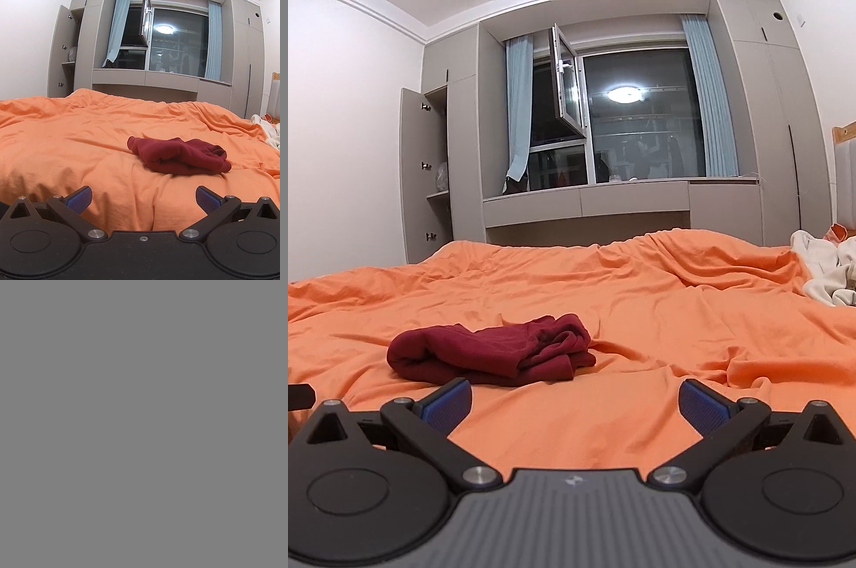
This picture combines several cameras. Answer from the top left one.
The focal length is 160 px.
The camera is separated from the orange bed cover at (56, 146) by 0.3 metres.
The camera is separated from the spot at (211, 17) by 1.9 metres.
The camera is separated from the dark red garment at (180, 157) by 0.3 metres.
